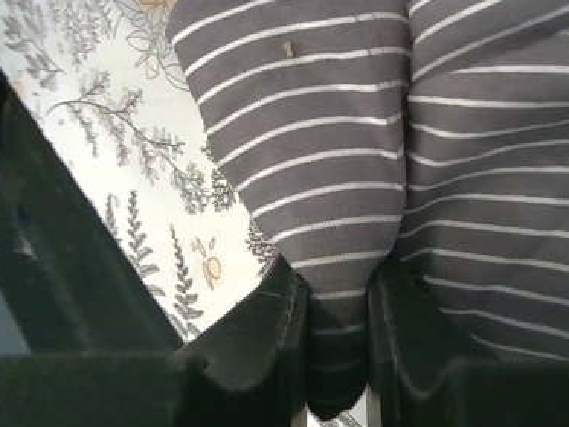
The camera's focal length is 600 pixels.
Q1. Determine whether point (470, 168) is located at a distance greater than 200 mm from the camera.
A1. no

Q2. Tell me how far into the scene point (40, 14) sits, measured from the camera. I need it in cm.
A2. 29.0 cm

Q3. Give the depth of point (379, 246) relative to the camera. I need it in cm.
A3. 11.5 cm

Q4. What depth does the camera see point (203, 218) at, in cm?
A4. 21.5 cm

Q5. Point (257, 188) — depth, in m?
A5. 0.117 m

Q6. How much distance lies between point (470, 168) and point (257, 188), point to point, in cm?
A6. 4.2 cm

